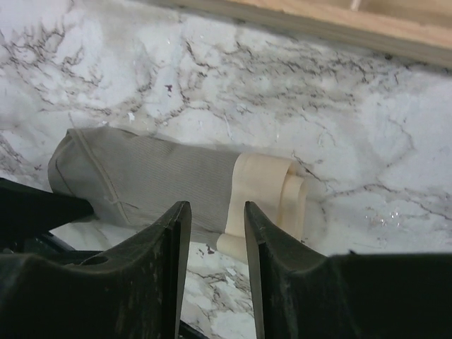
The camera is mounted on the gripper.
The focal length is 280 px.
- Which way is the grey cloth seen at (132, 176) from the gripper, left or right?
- Left.
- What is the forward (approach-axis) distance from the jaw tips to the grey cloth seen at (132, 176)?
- 61 millimeters.
